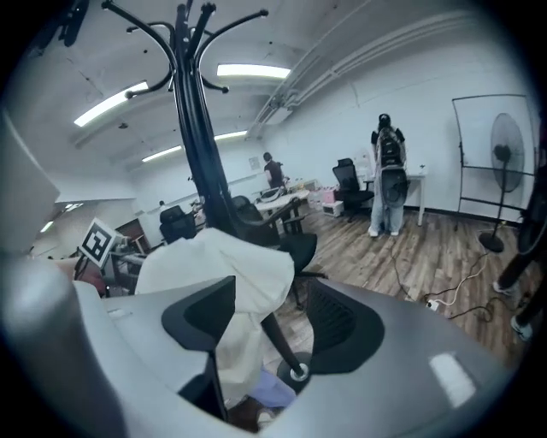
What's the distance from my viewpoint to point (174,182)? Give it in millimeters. It's about 4017mm away.
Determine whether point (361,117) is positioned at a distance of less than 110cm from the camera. no
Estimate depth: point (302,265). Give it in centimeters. 89.1cm from the camera.
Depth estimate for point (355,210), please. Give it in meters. I'd say 2.329m.
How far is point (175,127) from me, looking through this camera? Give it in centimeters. Roughly 270.0cm from the viewpoint.
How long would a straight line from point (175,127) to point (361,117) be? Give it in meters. That's roughly 4.529m.
